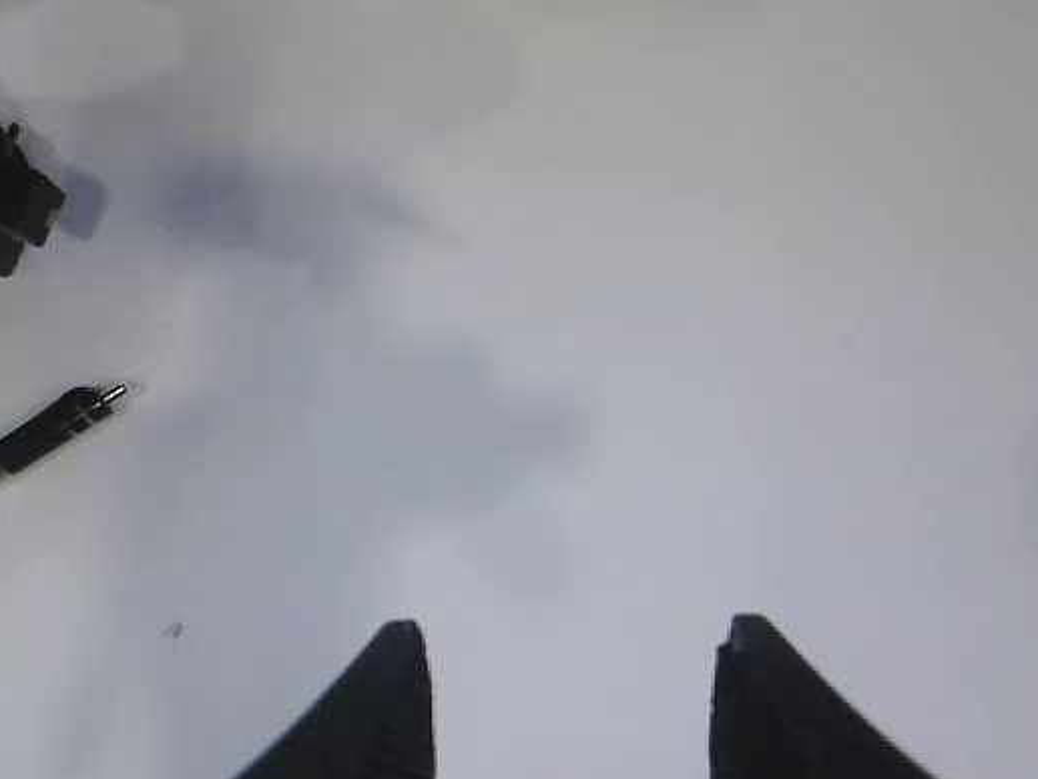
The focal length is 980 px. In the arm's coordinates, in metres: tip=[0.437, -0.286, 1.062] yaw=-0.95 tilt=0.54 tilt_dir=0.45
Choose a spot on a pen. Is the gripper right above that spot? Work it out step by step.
Pen: pixel (81, 408)
Going straight down, the gripper lands at: (482, 578)
Gap right in the image ≈ -0.153 m
Gap up in the image ≈ 0.066 m
Image right, in the arm's axes = (cos(yaw), sin(yaw)) = (cos(-0.95), sin(-0.95)) = (0.582, -0.813)
Image up, in the arm's axes = (-sin(yaw), cos(yaw)) = (0.813, 0.582)
Move = gap right × image right + gap up × image up = -0.153 × (0.582, -0.813) + 0.066 × (0.813, 0.582) = (-0.035, 0.163) m
New position = tip + move = (0.437, -0.286) + (-0.035, 0.163) = (0.402, -0.123) m
Length of the move = √((-0.035)² + 0.163²) = 0.167 m
Lined up (within 0.02 m)? 0.167 ≥ 0.02, so no
